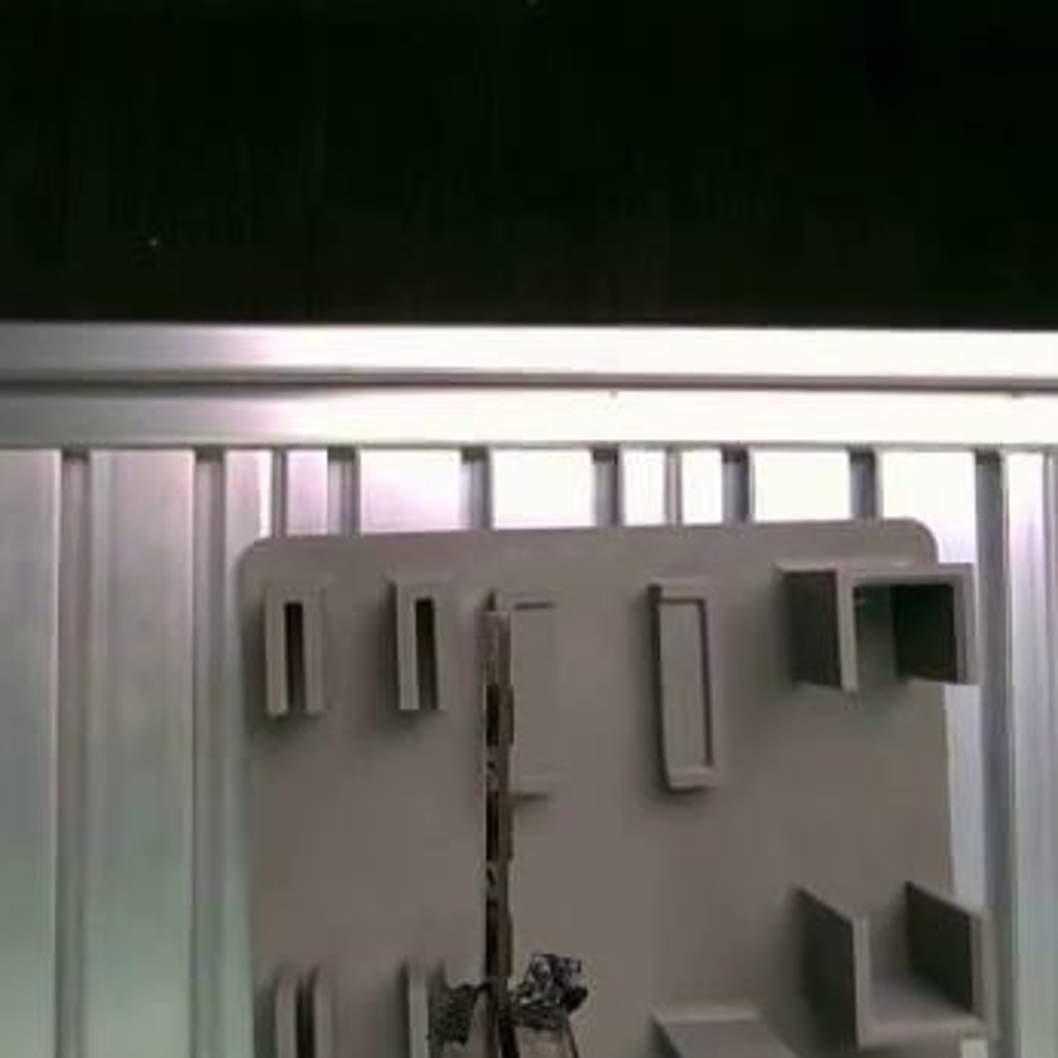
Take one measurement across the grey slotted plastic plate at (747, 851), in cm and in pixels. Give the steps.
Real size ≈ 20.3 cm
Opposite edges: (256, 859), (947, 838)
Size in the image = √((947 - 256)² + (859 - 838)²) = 691 px
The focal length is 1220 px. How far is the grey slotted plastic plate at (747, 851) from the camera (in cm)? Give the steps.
Distance from the camera = focal length · real size / size in the image = 1220 · 20.3 / 691 = 35.8 cm
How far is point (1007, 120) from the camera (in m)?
1.201
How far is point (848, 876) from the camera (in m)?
0.354
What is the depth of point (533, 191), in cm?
116.9
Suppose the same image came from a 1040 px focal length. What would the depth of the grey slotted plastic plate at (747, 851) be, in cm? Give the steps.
Distance from the camera = focal length · real size / size in the image = 1040 · 20.3 / 691 = 30.6 cm
